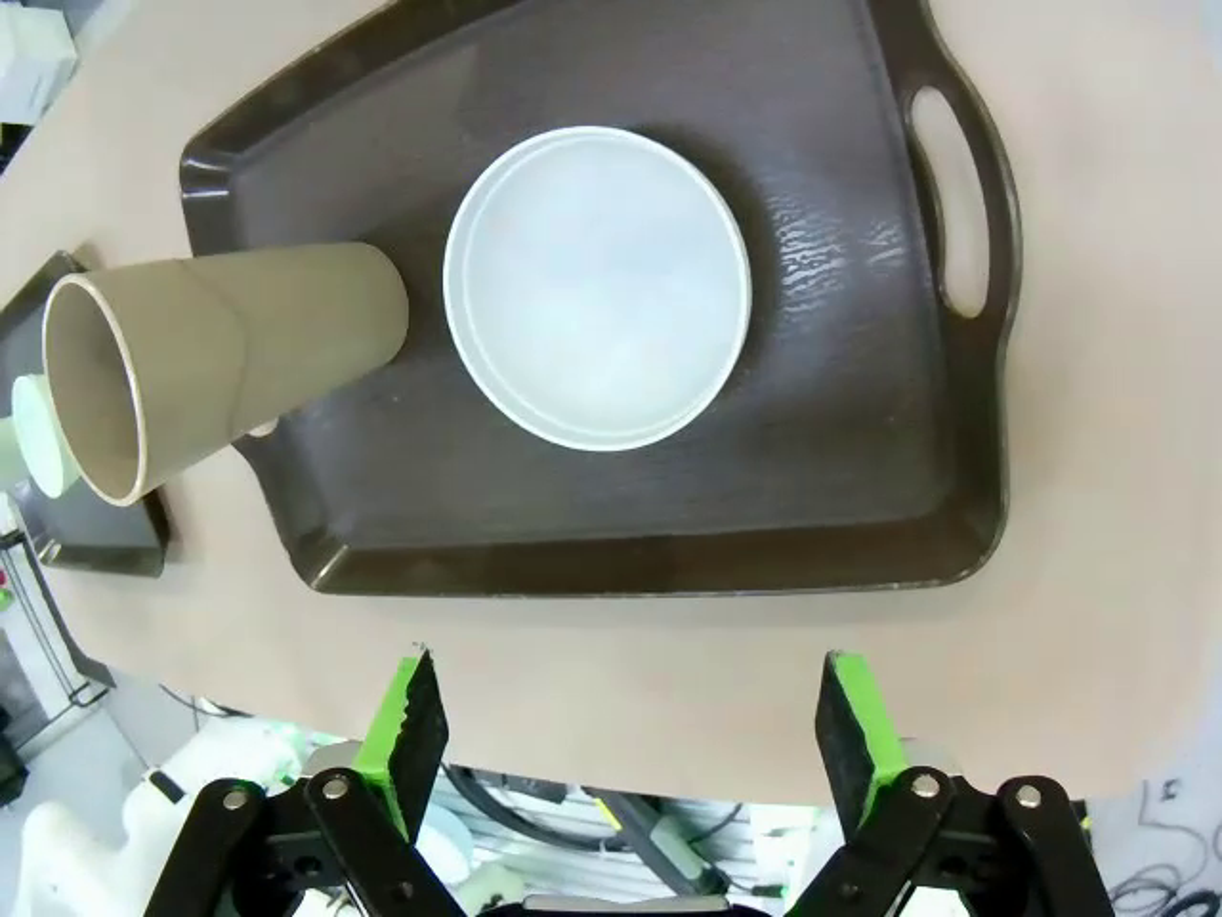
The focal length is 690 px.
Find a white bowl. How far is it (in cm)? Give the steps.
Location: (600, 272)
Endpoints: (596, 128), (596, 449)
Size in the image = 449 − 128 = 321 px
Physical size ≈ 11.7 cm
Distance from the camera = focal length × physical size ÷ size in the image = 690 × 11.7 ÷ 321 = 25.1 cm
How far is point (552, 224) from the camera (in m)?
0.264
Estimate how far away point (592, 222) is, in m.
0.263
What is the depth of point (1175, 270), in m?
0.197
